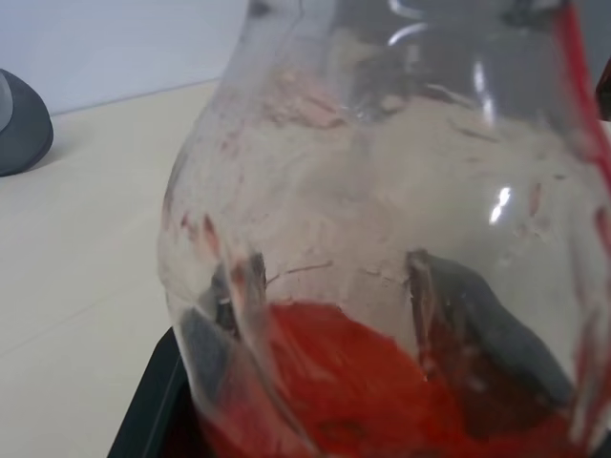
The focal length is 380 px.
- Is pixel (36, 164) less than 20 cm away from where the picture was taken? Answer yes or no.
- No.
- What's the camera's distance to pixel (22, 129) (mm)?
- Roughly 357 mm.
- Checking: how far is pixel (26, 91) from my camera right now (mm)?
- Roughly 371 mm.
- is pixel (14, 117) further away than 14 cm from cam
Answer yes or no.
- Yes.
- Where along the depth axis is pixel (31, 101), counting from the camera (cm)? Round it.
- Roughly 37 cm.
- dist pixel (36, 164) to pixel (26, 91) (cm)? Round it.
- Roughly 7 cm.
